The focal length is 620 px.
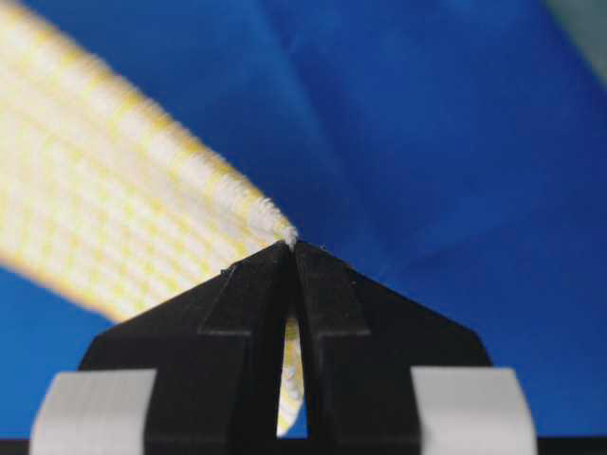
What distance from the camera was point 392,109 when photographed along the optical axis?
33.8 centimetres

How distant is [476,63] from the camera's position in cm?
34.7

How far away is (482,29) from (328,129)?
11.0 centimetres

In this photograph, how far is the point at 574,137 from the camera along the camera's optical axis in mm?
328

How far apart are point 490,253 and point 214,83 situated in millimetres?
177

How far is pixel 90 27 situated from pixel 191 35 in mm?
62

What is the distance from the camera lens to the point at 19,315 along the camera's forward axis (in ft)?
0.991

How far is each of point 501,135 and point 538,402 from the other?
0.455 feet

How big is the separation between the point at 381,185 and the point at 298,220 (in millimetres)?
48

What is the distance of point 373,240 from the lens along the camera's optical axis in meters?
0.313

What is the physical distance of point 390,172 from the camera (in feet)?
1.065

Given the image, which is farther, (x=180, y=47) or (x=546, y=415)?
(x=180, y=47)

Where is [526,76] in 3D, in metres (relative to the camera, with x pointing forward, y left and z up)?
(0.343, -0.126, 0.089)

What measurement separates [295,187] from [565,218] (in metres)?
0.139

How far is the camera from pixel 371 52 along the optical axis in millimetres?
352

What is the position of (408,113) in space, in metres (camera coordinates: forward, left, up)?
(0.337, -0.059, 0.067)

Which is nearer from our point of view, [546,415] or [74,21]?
[546,415]

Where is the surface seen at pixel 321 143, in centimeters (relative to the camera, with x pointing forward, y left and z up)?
(33.2, -1.2, 5.0)

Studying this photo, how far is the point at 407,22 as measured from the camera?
1.176 ft

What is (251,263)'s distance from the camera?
12.7 centimetres
